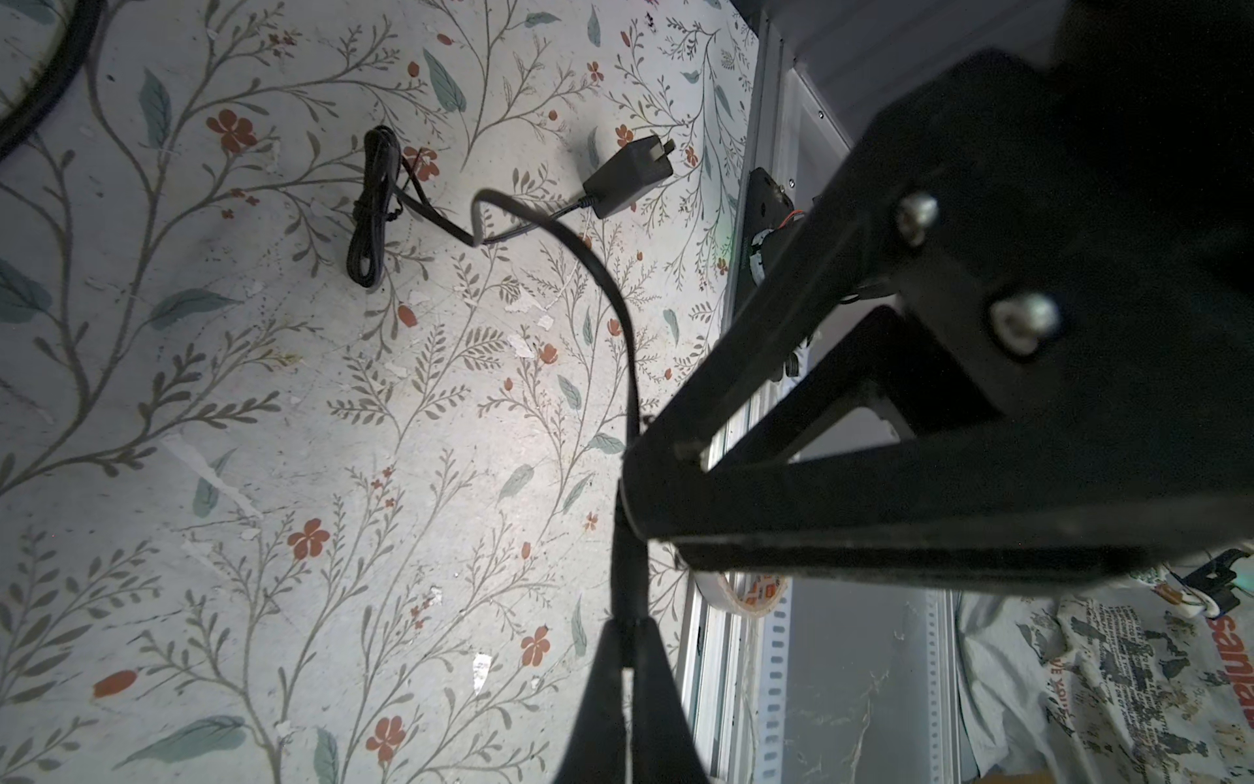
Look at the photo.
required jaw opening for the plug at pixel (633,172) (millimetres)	30
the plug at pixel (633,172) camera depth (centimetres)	27.9
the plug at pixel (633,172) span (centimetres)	6.2
